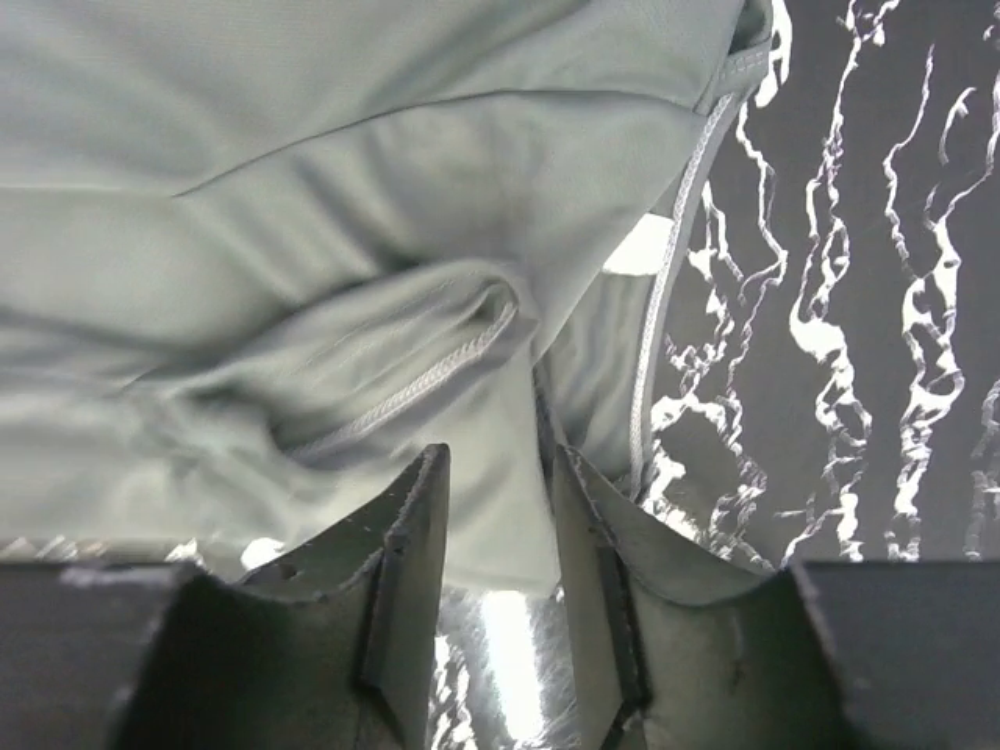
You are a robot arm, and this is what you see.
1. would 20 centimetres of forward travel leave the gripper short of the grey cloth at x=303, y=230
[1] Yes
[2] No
[2]
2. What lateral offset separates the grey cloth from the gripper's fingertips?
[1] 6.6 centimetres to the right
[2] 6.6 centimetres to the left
[2]
